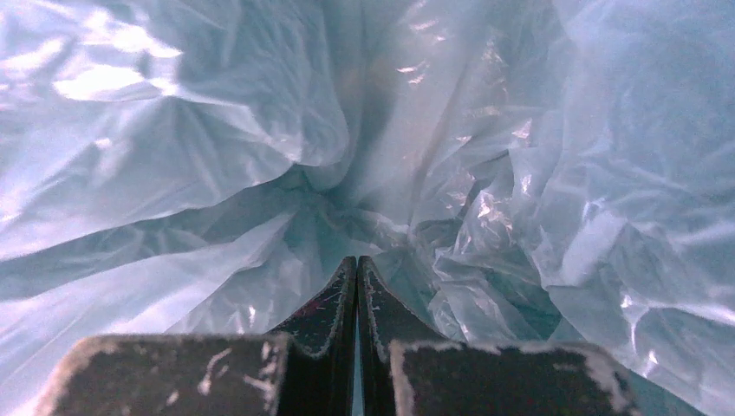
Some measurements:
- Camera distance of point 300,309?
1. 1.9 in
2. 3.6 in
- 2.
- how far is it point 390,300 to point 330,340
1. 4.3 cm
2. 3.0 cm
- 2.
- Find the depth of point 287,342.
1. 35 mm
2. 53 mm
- 1.
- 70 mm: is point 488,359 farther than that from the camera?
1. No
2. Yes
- 1.
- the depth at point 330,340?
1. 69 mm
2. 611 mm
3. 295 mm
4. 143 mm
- 1.
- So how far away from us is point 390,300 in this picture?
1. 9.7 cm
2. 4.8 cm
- 1.
